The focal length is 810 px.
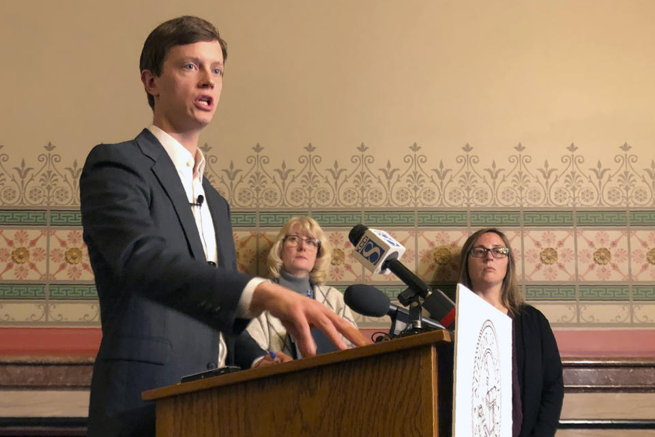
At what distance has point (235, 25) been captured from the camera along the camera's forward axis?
4.44 meters

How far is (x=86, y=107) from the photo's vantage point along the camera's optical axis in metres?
4.34

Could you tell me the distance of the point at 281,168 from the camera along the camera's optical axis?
431 cm

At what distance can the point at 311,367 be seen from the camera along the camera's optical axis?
3.98ft

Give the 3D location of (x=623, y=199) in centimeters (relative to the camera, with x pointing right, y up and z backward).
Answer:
(159, 10, -436)

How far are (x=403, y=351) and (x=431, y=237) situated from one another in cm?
318

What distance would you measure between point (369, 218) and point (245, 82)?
1.00 meters

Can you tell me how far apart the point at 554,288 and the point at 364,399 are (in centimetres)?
332

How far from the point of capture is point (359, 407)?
1.16 m

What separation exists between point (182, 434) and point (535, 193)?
130 inches

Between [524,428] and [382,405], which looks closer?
[382,405]

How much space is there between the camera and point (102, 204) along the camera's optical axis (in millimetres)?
1561

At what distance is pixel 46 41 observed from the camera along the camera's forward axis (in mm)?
4395

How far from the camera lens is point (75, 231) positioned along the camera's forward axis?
13.8ft

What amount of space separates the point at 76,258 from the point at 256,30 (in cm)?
156

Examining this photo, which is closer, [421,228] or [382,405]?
[382,405]

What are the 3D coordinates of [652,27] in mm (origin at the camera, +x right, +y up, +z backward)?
(1815, 1064, -4531)

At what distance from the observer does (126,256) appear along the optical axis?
1.44m

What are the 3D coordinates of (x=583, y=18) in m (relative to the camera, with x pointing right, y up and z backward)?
(1.43, 1.12, -4.52)

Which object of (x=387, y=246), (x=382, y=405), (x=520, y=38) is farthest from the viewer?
(x=520, y=38)

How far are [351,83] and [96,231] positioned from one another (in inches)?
119

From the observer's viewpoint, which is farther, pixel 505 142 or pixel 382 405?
pixel 505 142

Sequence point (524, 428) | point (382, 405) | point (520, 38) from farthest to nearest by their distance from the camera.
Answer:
point (520, 38), point (524, 428), point (382, 405)
